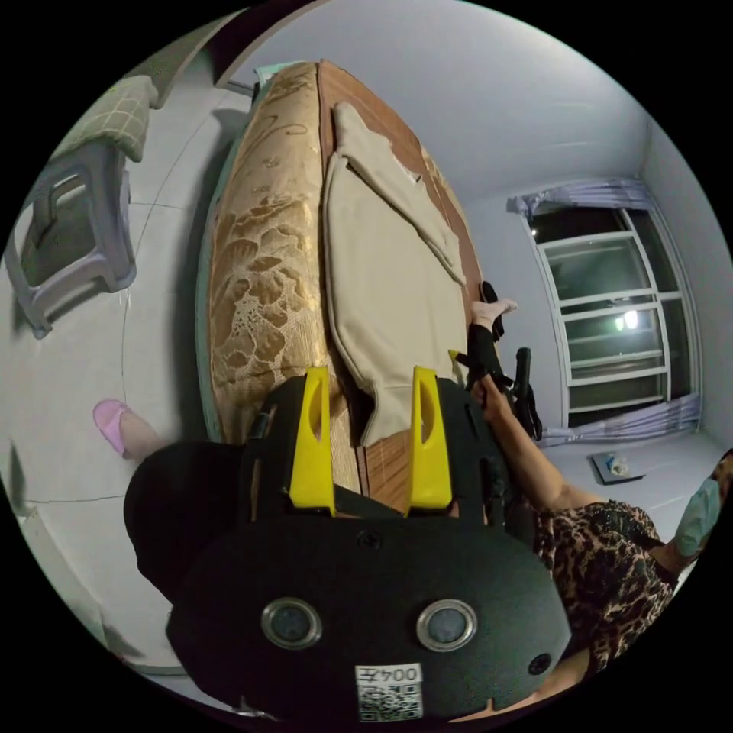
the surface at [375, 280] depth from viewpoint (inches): 12.4
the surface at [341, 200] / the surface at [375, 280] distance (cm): 13.8
